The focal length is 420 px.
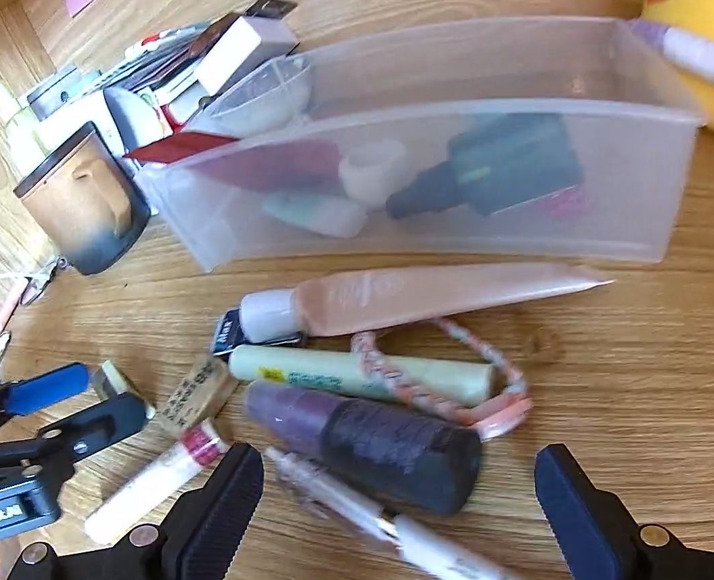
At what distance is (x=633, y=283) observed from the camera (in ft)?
0.472

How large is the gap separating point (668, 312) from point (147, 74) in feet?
1.322

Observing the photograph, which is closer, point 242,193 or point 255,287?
point 242,193

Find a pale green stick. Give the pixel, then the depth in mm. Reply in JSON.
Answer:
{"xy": [357, 375], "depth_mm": 141}

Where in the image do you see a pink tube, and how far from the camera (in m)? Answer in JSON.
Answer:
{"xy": [418, 298], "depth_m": 0.154}

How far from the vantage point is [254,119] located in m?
0.280

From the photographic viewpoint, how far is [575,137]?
0.120 meters

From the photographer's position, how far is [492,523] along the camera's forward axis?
0.345 feet

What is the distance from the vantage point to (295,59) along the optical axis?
283 mm

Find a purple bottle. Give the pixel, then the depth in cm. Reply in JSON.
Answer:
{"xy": [364, 440], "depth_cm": 11.1}

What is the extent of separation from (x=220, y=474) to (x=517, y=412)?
0.085 meters

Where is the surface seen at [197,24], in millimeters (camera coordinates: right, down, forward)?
(-170, -280, 349)

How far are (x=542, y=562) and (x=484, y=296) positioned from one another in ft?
0.302

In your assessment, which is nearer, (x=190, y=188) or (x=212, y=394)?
(x=212, y=394)

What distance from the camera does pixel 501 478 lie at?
0.373 ft

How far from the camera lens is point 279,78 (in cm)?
29.9

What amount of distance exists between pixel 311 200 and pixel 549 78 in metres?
0.187

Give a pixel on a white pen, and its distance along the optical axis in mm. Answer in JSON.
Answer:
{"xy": [452, 562], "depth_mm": 92}

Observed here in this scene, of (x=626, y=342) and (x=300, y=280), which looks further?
(x=300, y=280)

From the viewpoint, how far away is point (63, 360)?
25.8cm

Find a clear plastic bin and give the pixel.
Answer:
[438, 193]

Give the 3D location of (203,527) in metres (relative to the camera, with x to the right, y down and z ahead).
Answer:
(-0.033, 0.047, 0.072)
